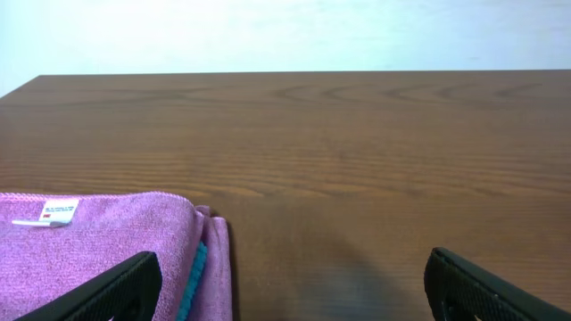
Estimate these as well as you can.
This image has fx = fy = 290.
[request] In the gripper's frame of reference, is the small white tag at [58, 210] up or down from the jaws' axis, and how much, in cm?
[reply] It's 5 cm down in the gripper's frame.
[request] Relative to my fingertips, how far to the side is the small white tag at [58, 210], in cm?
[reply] 16 cm left, approximately.
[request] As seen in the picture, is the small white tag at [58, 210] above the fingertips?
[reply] Yes.
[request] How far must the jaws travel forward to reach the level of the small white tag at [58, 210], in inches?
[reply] Looks like 4 in.
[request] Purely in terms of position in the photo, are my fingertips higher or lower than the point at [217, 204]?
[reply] In the photo, the fingertips appear lower than the point at [217, 204].
